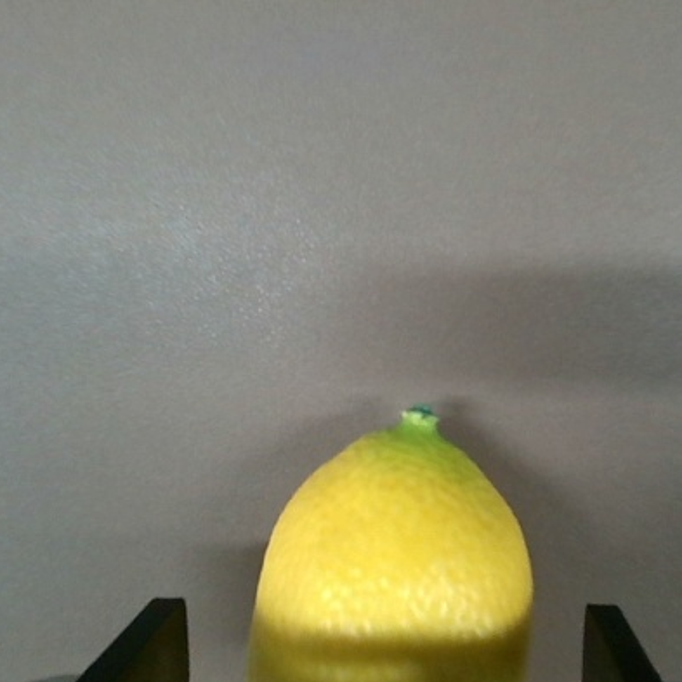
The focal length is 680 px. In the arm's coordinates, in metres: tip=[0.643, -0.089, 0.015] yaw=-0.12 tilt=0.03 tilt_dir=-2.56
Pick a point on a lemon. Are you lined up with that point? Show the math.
Lemon: at (391, 611)
Where the gripper would land: (386, 636)
Error right in the image ~ 0.004 m
Error up in the image ~ 0.023 m
Image right, in the arm's axes = (cos(yaw), sin(yaw)) = (cos(-0.12), sin(-0.12)) = (0.993, -0.120)
Image up, in the arm's axes = (-sin(yaw), cos(yaw)) = (0.120, 0.993)
Move = error right * image right + error up * image up = 0.004 * (0.993, -0.120) + 0.023 * (0.120, 0.993) = (0.007, 0.022) m
New position = tip + move = (0.643, -0.089) + (0.007, 0.022) = (0.650, -0.067) m
Distance to move = sqrt(0.007**2 + 0.022**2) = 0.023 m
Lined up (within 0.02 m)? 0.023 >= 0.02, so no
